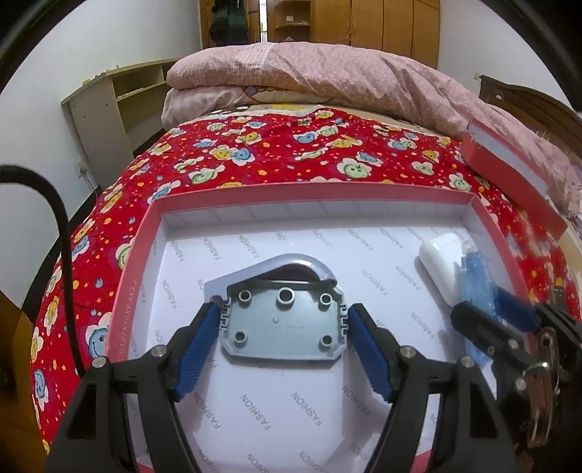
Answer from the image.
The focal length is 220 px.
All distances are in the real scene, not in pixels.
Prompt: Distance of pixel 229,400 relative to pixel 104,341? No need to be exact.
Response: About 4 in apart.

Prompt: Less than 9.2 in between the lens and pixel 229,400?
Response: yes

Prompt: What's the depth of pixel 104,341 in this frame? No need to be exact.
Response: It's 4 in away.

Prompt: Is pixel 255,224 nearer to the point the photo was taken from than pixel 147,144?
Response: yes

